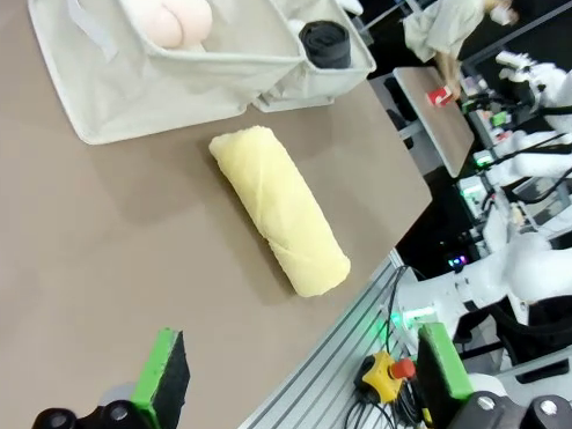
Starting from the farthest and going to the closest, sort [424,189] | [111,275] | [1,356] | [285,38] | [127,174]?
[424,189]
[285,38]
[127,174]
[111,275]
[1,356]

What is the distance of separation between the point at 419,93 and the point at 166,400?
6.864ft

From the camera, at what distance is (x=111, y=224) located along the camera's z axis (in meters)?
0.373

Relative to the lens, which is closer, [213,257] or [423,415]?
[213,257]

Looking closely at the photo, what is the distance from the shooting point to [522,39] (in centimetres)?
337.8

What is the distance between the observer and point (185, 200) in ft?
1.495

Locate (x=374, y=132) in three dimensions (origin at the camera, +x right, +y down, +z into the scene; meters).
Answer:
(0.210, -0.196, 0.973)

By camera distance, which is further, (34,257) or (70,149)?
(70,149)

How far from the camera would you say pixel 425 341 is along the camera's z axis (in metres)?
0.130

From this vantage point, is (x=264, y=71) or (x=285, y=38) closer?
(x=264, y=71)

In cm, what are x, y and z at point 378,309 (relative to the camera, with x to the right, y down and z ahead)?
(21.3, 22.0, 94.3)

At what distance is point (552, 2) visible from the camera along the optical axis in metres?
3.073

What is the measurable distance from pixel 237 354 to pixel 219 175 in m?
0.218

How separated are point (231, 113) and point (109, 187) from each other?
0.237 meters

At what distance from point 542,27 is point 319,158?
3.866 m

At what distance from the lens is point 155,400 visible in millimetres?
104

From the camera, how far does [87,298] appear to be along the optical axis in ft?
1.066

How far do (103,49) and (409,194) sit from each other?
2.606 feet

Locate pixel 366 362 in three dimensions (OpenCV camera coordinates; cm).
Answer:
(16.4, 30.3, 81.2)

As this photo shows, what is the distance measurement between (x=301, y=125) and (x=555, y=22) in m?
3.884

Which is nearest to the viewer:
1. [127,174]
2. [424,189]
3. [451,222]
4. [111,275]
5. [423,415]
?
[111,275]

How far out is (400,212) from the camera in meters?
0.885

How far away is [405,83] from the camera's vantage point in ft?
6.118
